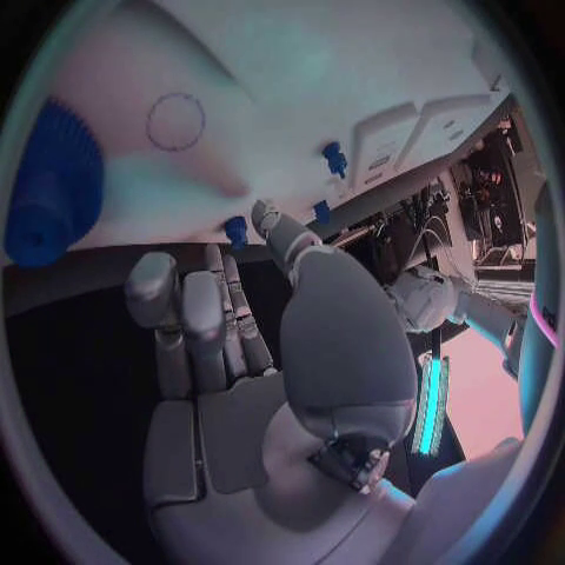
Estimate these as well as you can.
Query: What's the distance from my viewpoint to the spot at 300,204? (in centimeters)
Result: 18.1 cm.
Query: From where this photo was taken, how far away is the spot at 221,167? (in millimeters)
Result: About 78 mm from the camera.
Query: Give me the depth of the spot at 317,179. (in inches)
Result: Close to 5.4 in.
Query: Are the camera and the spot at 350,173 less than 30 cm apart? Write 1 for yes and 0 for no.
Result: 1
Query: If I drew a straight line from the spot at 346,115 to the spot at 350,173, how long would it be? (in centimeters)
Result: That's roughly 8.2 cm.
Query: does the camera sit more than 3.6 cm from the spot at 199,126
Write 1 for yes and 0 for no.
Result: 1
